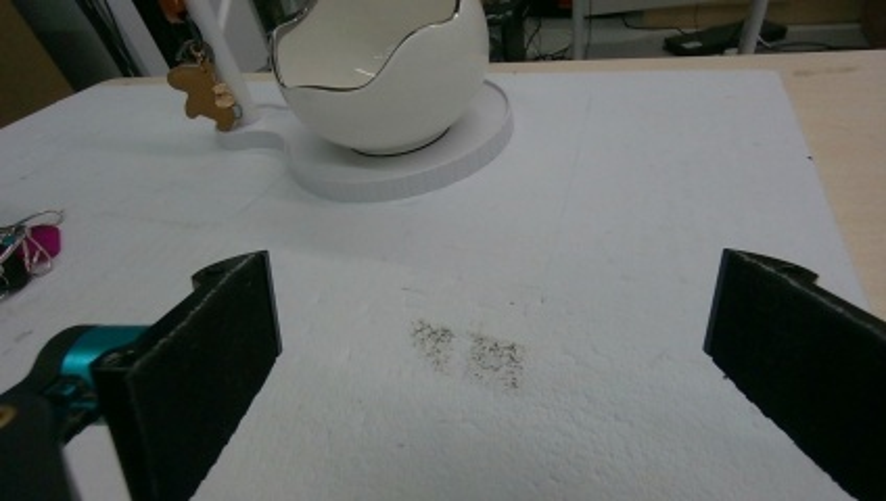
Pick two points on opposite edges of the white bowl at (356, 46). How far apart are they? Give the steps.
Actual size ≈ 12.5 cm
Edge pixels: (276, 77), (483, 77)
Size in pixels = 483 - 276 = 207 px
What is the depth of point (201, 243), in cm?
28.1
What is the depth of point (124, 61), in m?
1.200
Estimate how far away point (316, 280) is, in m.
0.236
